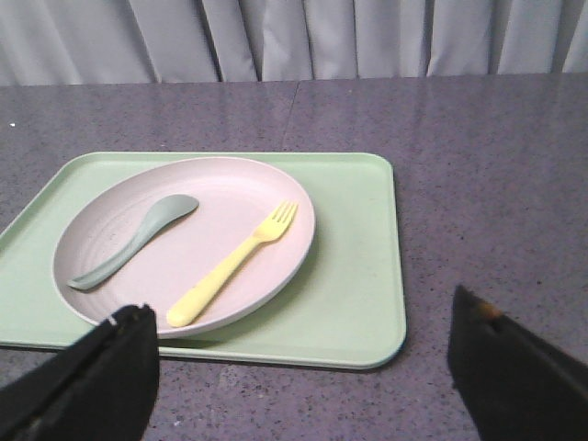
please estimate depth for the fork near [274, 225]
(a) 744 mm (b) 424 mm
=> b
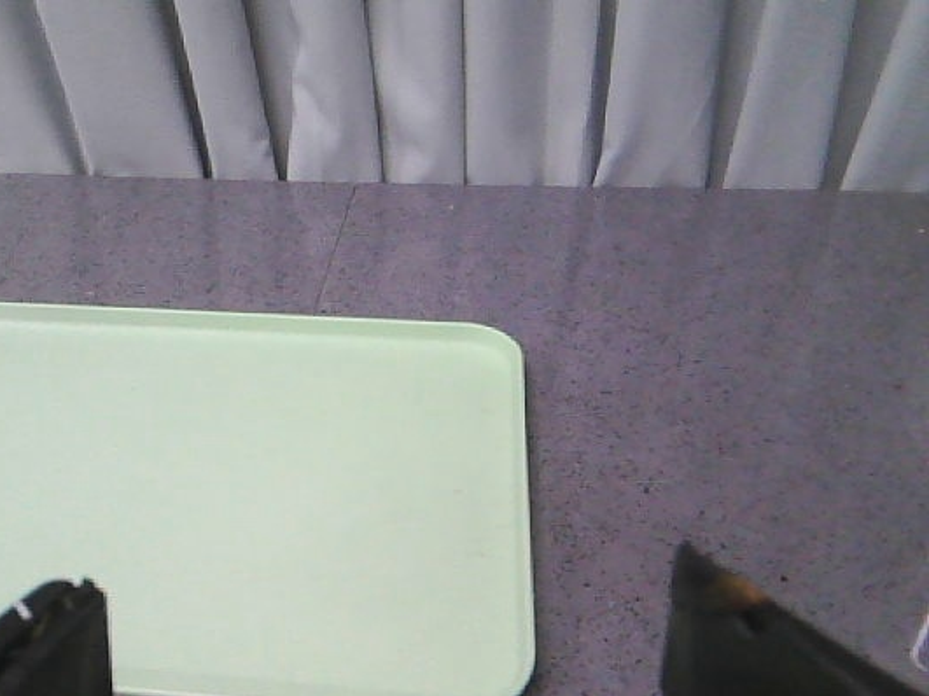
please estimate depth for the light-green tray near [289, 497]
(a) 190 mm (b) 410 mm (c) 89 mm (d) 41 mm
=> b
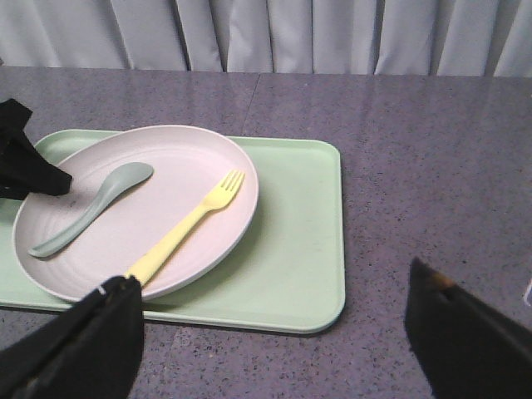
please estimate depth for the fork
(a) 283 mm (b) 437 mm
=> b
